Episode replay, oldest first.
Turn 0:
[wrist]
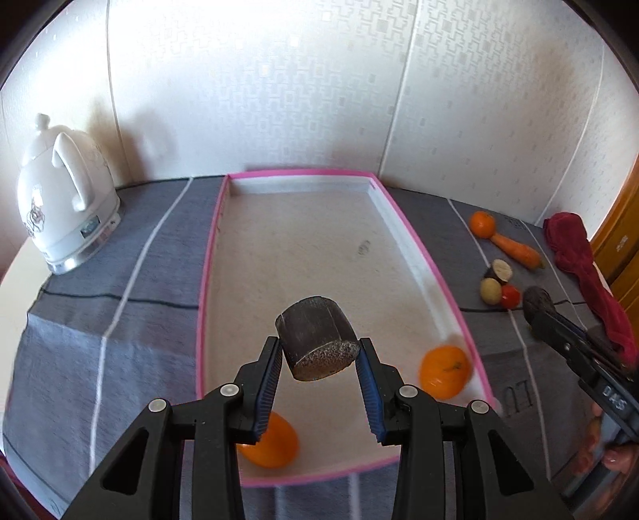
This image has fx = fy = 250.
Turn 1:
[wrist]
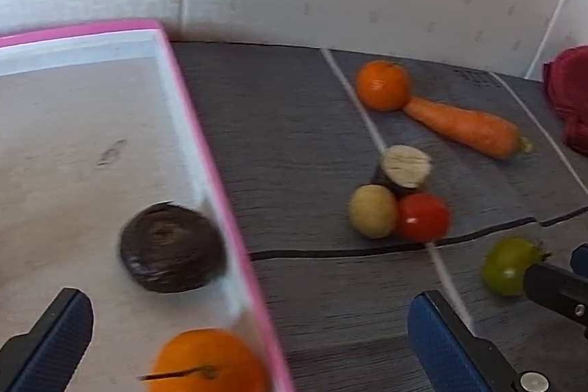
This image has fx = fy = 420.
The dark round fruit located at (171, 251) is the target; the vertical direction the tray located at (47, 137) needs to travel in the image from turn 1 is down.
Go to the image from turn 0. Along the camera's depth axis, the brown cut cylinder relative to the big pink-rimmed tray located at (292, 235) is closer.
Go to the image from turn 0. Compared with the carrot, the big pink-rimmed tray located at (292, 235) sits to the left in the photo.
